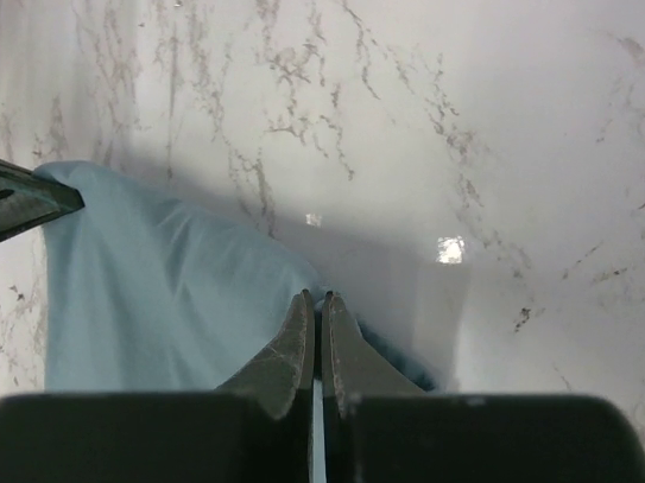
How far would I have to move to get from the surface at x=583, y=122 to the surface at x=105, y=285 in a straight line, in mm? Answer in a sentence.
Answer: A straight line from the surface at x=583, y=122 to the surface at x=105, y=285 would be 256 millimetres long.
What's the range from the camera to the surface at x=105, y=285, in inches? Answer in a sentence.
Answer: Seen from the camera, the surface at x=105, y=285 lies at a depth of 10.8 inches.
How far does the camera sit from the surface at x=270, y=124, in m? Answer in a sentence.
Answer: The surface at x=270, y=124 appears at a camera distance of 0.220 metres.
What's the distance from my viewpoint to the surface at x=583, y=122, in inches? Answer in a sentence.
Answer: The range from the camera to the surface at x=583, y=122 is 5.5 inches.
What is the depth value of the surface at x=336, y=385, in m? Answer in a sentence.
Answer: In this image, the depth of the surface at x=336, y=385 is roughly 0.080 metres.
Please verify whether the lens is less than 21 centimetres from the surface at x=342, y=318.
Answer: yes
